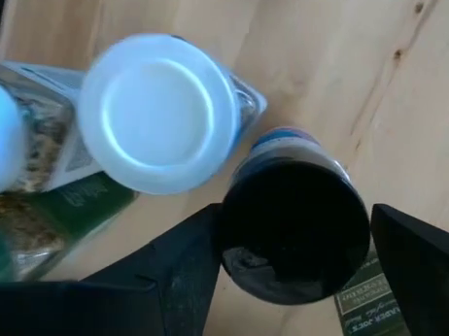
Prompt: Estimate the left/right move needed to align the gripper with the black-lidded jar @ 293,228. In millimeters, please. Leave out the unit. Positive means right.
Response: -4

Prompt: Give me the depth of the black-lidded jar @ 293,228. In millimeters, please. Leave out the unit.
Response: 91

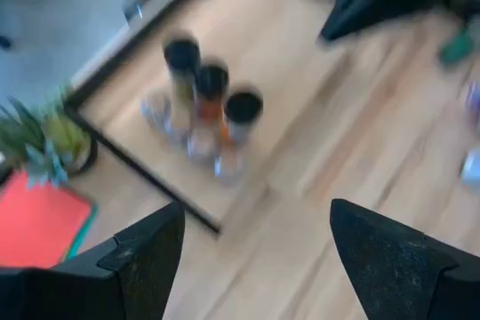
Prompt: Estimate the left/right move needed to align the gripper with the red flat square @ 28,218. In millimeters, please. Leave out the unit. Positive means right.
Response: -301

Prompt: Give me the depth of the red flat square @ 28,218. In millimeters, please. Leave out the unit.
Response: 411

